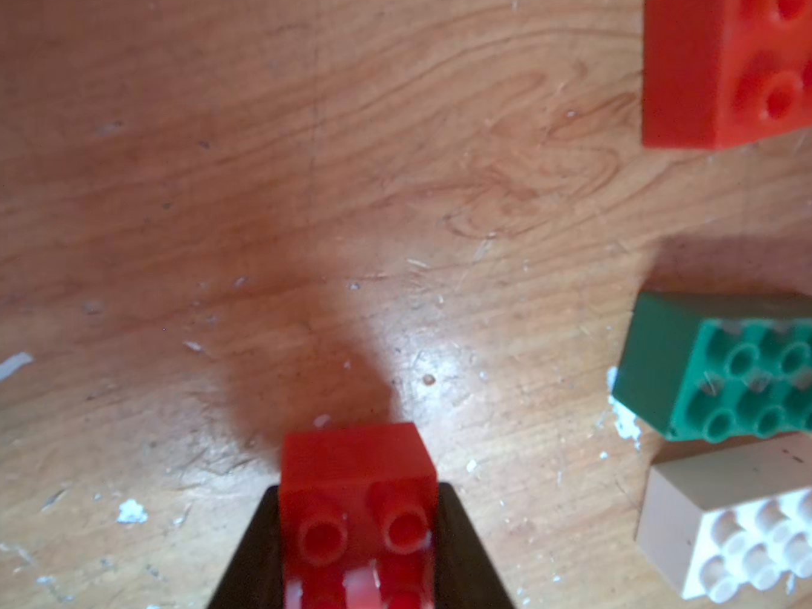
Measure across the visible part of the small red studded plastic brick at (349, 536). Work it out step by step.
Physical span ≈ 3.0 cm
Edge pixels: (282, 536), (432, 536)
Span in pixels = 432 − 282 = 150 px
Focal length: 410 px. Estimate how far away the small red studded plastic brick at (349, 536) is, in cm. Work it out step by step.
Depth = focal length × physical span / span in pixels = 410 × 3.0 / 150 = 8.2 cm
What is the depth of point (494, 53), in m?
0.086
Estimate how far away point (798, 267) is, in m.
0.122
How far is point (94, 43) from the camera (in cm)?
7.1
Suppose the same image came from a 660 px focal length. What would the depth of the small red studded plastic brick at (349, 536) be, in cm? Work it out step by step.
Depth = focal length × physical span / span in pixels = 660 × 3.0 / 150 = 13.2 cm
